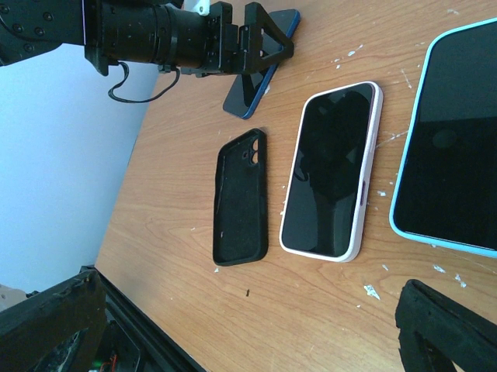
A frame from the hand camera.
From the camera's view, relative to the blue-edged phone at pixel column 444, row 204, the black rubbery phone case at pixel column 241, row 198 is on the left.
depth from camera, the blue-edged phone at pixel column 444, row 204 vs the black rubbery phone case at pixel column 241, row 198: closer
